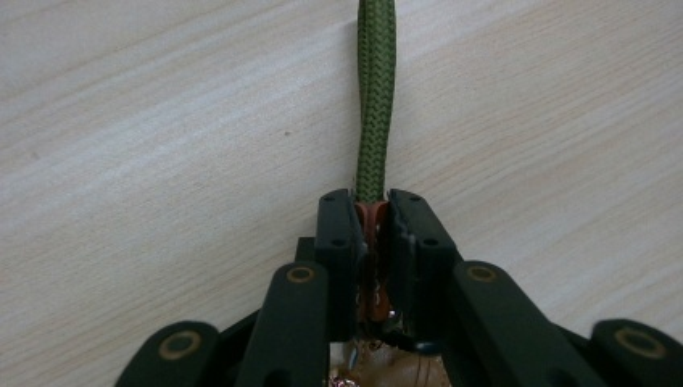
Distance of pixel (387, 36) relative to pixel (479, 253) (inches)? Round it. 3 in
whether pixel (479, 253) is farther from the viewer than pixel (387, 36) Yes
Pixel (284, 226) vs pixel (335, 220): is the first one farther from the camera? Yes
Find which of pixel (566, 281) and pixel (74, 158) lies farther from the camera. Pixel (566, 281)
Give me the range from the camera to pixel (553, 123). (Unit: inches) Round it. 5 in
